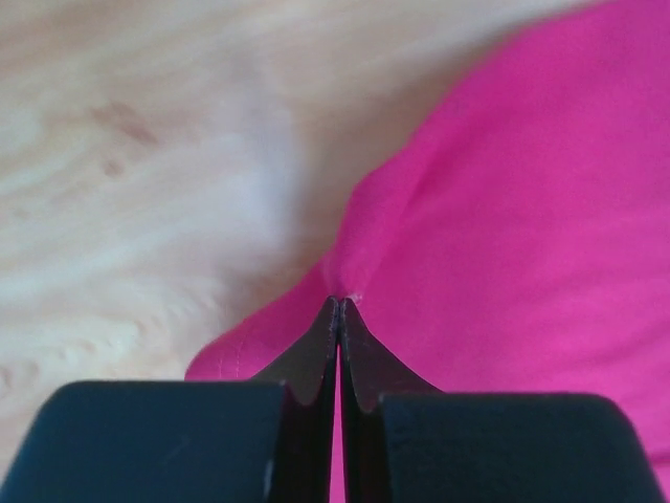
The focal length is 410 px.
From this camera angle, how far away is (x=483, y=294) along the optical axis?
0.606ft

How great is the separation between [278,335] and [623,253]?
151 millimetres

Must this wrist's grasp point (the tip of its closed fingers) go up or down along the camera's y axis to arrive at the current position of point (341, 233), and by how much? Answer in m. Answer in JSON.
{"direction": "up", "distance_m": 0.029}

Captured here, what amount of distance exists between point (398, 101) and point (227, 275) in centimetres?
10.5

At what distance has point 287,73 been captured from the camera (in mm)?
151

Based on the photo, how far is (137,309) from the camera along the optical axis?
19.6cm

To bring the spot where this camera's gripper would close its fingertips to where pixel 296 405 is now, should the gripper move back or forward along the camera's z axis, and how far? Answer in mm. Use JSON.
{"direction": "back", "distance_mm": 108}

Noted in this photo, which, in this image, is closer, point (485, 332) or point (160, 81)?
point (160, 81)

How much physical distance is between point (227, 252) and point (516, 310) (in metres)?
0.13

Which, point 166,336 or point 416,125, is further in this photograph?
point 166,336

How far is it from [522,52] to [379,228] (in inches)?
3.19

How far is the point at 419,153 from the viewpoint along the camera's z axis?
0.511 feet

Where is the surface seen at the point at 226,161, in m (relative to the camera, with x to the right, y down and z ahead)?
(-0.047, -0.037, 0.165)

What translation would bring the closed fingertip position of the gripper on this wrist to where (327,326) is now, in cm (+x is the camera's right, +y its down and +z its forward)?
(-0.3, -0.1, -3.6)

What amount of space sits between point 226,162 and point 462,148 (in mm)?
94

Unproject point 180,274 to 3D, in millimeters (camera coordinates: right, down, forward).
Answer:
(-74, 9, 188)

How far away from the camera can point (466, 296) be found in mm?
185

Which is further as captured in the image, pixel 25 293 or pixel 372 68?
pixel 25 293

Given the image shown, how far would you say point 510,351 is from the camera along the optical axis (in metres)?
0.20

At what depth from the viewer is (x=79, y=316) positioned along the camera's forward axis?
7.86 inches

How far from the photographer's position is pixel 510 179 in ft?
0.53

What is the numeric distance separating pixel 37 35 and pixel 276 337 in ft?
0.47

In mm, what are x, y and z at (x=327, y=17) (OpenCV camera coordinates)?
(-5, -83, 143)

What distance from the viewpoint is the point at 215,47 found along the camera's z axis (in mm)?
148

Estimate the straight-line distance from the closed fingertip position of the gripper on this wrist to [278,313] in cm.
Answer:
3.6
